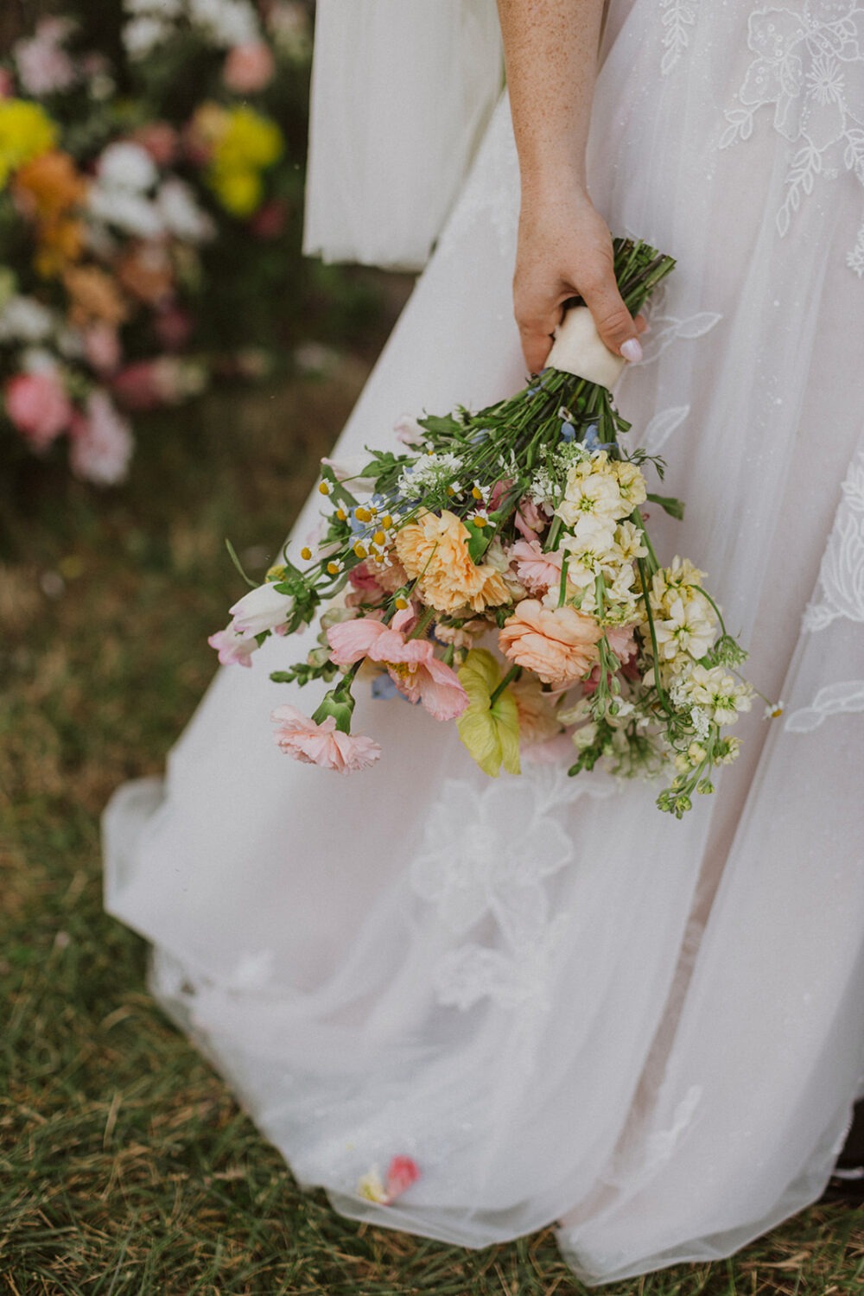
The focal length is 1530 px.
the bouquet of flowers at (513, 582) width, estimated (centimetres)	32.5
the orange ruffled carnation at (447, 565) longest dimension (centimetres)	6.7
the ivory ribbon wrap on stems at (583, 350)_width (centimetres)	5.1
